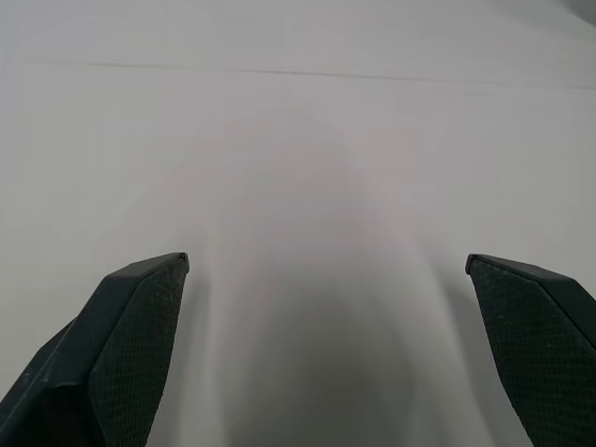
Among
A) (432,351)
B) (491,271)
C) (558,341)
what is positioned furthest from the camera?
(432,351)

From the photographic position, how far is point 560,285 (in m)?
0.074

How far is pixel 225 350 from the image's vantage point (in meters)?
0.108

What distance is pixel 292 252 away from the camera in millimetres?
135

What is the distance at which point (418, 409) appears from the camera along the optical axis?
101mm

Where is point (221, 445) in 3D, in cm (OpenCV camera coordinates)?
(-1.7, 5.0, 9.3)

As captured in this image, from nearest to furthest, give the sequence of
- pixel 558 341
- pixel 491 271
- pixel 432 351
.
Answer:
pixel 558 341, pixel 491 271, pixel 432 351

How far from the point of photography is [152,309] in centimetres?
7.7

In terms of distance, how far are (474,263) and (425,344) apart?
0.030 m

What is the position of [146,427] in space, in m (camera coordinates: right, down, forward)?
(-0.026, 0.036, 0.071)

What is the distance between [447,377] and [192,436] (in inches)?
2.55

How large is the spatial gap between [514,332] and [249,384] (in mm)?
61

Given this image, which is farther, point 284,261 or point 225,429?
point 284,261

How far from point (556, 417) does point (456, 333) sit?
0.049 metres

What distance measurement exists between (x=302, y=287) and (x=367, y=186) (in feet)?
0.182

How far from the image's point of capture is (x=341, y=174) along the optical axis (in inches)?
6.54

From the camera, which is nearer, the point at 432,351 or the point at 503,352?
the point at 503,352

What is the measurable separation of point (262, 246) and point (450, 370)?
0.217 ft

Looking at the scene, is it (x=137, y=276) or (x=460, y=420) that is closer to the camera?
(x=137, y=276)

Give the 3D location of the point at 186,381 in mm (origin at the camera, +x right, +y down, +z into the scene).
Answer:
(-27, 39, 101)

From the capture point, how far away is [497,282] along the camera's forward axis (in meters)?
0.088

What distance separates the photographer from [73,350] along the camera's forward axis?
0.059 meters

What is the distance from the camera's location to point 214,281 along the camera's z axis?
0.124 metres
